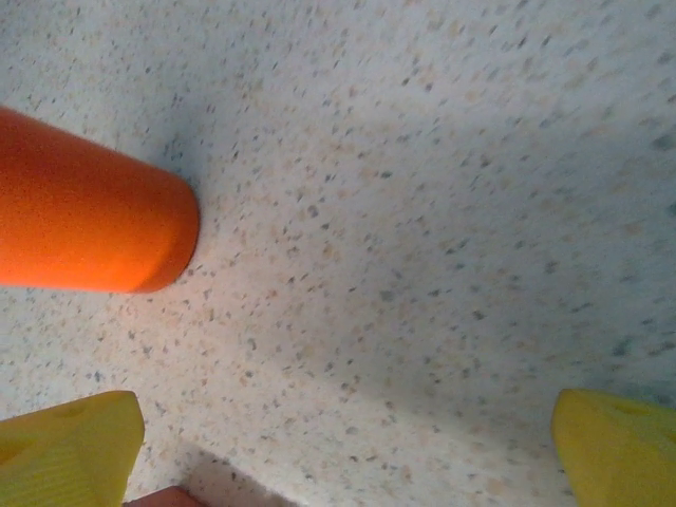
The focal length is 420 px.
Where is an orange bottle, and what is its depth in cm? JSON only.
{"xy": [95, 219], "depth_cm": 12.7}
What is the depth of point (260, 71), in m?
0.17
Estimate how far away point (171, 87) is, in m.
0.19
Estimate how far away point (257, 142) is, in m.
0.16
